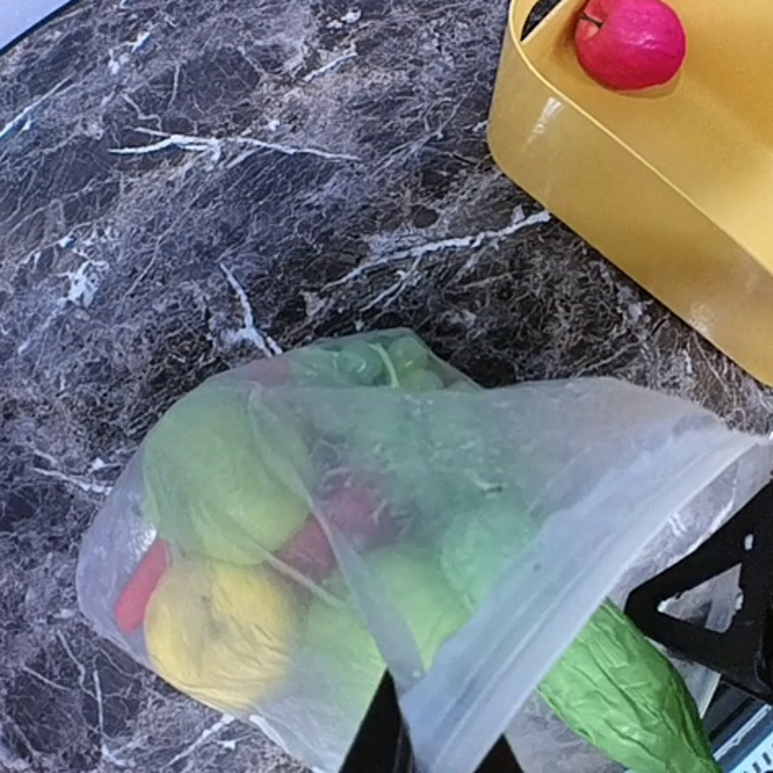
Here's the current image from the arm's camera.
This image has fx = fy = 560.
- The red fruit at (631, 44) sits toward which compass direction, west or east, if this photo was taken with the camera level and looking south?
[a] east
[b] west
- [b]
- Would the red fruit at (631, 44) sit on the left once the photo is rotated through 180 degrees?
[a] yes
[b] no
- [a]
